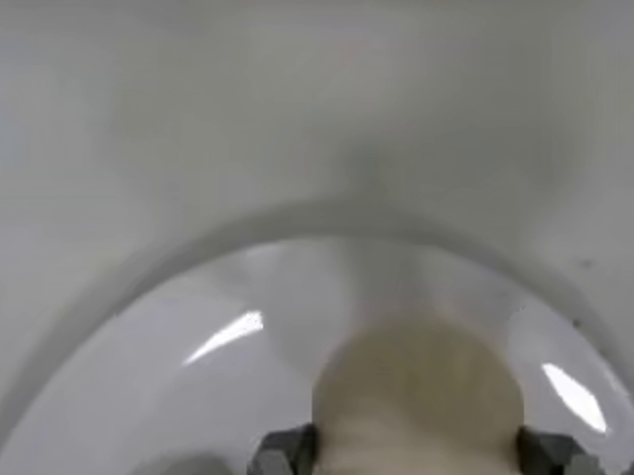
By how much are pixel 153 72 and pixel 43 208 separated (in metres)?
0.082

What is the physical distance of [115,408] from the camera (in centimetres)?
28.9

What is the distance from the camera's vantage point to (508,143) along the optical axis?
1.107 feet

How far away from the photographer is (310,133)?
333 millimetres

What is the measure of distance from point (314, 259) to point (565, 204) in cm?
13.7

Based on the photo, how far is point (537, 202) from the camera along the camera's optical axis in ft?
1.092

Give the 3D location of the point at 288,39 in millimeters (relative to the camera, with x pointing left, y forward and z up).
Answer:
(13, 341, 97)

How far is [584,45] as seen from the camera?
1.145 ft

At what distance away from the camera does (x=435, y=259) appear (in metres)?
0.296

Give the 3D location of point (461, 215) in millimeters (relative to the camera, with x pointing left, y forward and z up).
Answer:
(-73, 330, 11)

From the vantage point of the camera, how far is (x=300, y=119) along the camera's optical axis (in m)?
0.334

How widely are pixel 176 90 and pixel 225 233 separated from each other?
7.3cm

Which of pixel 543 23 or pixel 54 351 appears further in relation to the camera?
pixel 543 23

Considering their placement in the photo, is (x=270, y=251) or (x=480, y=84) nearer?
(x=270, y=251)

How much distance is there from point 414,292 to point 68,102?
0.607 feet

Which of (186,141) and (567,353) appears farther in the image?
(186,141)

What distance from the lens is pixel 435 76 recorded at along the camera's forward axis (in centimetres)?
34.2

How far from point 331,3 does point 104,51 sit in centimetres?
11.2

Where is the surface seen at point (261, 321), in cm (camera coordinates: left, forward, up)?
(2.3, 29.8, -3.7)

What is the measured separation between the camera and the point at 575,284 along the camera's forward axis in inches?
12.85

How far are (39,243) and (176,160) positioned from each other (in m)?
0.072
